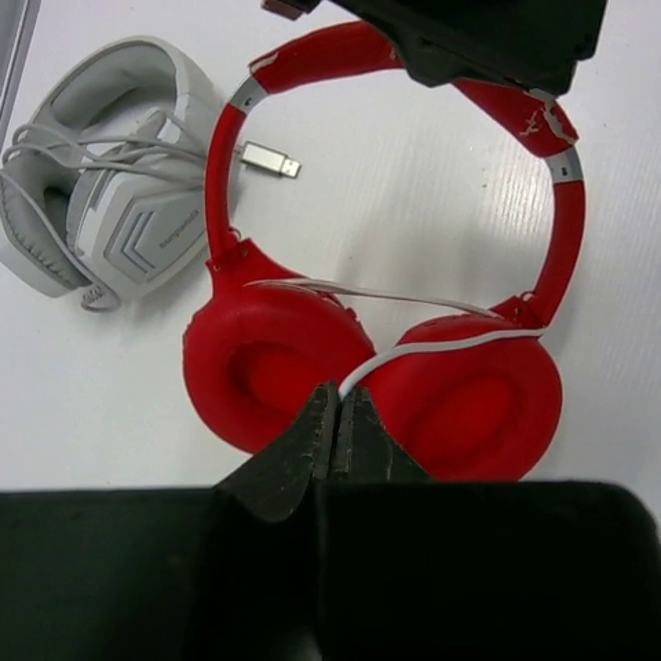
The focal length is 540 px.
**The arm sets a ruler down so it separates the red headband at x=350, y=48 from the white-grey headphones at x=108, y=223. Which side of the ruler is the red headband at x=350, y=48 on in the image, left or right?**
right

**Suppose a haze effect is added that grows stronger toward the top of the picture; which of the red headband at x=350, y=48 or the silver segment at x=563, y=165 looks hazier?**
the red headband

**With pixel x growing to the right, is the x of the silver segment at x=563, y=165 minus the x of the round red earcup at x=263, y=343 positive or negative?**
positive

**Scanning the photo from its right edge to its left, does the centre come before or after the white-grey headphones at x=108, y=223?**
before

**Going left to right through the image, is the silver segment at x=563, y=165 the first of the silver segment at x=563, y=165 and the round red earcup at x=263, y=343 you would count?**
no

